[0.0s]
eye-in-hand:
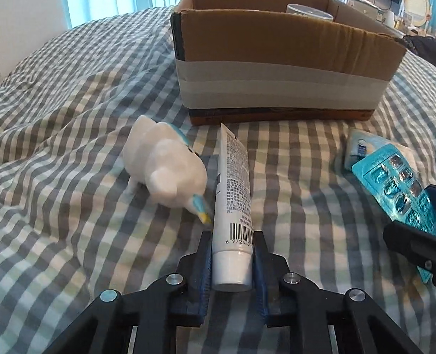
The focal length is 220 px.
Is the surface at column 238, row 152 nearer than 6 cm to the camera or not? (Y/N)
N
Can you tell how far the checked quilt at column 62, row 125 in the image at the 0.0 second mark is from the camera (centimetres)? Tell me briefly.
About 18.9 cm.
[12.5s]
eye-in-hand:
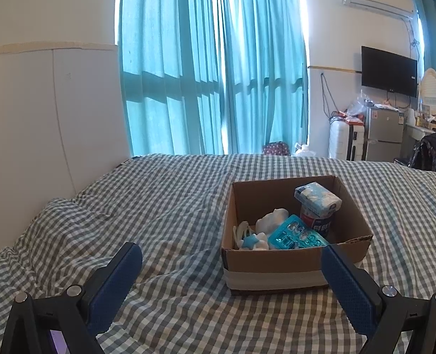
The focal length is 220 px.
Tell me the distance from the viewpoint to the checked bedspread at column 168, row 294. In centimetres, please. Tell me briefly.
Somewhere near 29.9 cm.
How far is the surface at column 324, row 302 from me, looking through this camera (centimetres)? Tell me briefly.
Roughly 26.1 cm from the viewpoint.
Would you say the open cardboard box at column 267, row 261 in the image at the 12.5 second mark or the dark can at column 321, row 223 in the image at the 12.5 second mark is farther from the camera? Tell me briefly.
The dark can sits farther back.
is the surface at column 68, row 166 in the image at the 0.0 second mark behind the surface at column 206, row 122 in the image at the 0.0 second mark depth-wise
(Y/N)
N
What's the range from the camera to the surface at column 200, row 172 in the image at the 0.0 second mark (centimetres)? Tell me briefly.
It's 12.7 cm away.
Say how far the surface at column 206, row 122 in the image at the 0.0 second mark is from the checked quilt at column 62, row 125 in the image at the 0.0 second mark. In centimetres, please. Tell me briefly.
Just about 16.1 cm.
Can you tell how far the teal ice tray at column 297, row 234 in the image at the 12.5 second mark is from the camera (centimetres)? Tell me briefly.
Around 32.8 cm.
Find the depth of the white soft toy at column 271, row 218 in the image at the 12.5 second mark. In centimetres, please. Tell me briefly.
I'd estimate 36.3 cm.
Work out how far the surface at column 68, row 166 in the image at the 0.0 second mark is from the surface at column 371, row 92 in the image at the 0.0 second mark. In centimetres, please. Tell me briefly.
Close to 29.1 cm.
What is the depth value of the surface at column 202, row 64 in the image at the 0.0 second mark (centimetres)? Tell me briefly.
14.6 cm from the camera.
